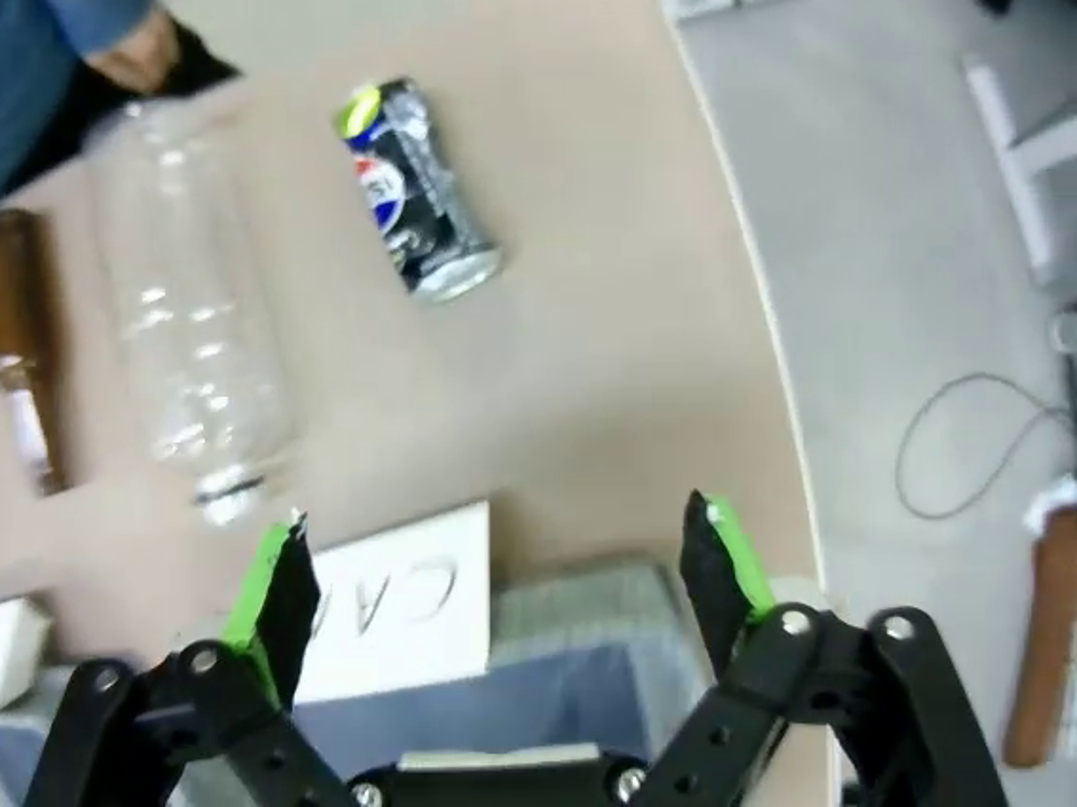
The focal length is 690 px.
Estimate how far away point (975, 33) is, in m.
1.04
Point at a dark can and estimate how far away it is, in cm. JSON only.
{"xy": [415, 188], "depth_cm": 33.1}
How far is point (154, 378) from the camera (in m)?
0.40
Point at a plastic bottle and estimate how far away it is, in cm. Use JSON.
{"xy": [187, 316], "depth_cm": 39.6}
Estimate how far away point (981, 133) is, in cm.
104.9
